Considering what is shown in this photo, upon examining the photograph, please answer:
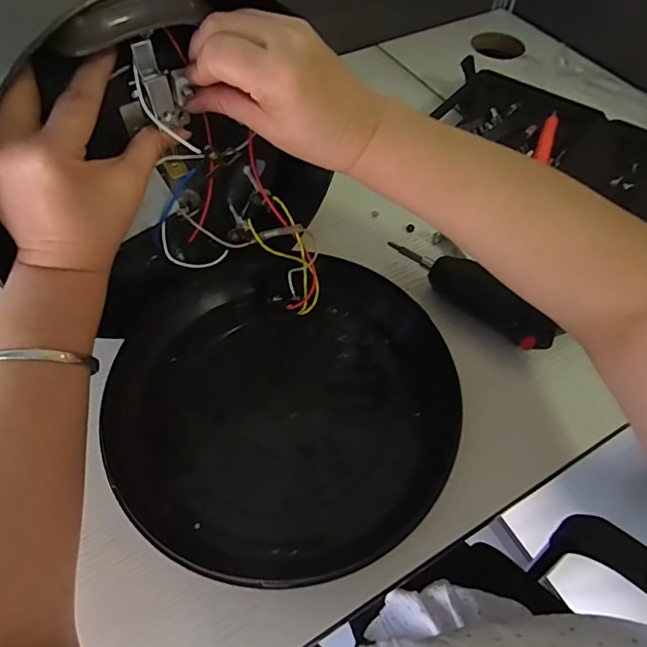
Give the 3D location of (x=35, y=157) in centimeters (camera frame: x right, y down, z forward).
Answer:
(-13.9, -8.0, 22.7)

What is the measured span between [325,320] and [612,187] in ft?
1.196

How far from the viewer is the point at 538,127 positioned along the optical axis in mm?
565

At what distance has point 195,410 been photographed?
376 millimetres

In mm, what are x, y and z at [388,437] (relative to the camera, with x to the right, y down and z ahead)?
(49, 86, 353)

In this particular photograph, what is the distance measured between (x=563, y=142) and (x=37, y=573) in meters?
0.626

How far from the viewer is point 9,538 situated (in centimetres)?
21.8

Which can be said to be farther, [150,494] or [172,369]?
[172,369]

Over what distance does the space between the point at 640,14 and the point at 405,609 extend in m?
0.831

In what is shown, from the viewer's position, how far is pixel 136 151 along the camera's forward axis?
27.4 centimetres

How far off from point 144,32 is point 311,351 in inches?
9.86

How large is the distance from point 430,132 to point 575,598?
3.105 ft

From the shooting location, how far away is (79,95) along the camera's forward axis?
242 millimetres

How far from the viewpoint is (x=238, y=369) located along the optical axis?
0.399m

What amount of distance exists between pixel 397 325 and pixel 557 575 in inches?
31.05

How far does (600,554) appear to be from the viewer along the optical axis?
0.468 m

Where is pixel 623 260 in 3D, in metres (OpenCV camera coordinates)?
(0.171, -0.036, 0.269)

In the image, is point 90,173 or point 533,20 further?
point 533,20

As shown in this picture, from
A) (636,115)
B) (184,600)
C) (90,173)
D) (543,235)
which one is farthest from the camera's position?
(636,115)

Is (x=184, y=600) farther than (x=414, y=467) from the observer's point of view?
No

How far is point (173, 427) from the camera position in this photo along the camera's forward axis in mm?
365

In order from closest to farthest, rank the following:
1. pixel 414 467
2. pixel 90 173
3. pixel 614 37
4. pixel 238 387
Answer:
pixel 90 173 < pixel 414 467 < pixel 238 387 < pixel 614 37

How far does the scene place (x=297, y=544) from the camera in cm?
31.8
